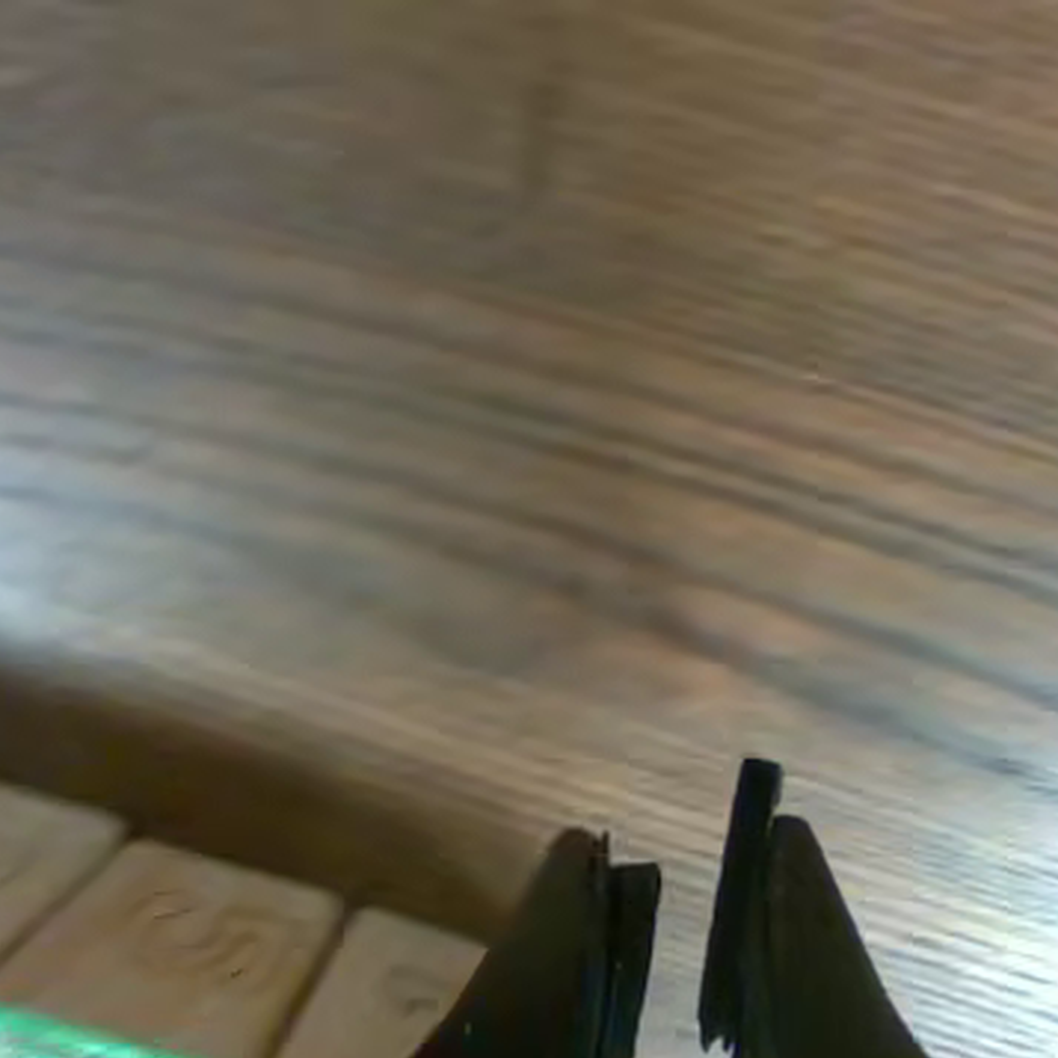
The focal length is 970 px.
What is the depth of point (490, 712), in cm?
11.8
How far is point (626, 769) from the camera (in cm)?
11.8
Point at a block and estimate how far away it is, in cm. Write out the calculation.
Position in the image: (170, 961)
Endpoints: (54, 917), (304, 988)
Span in pixels = √((304 − 54)² + (988 − 917)²) = 260 px
Real span ≈ 3.0 cm
Depth = focal length × real span / span in pixels = 970 × 3.0 / 260 = 11.2 cm
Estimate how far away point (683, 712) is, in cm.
11.6
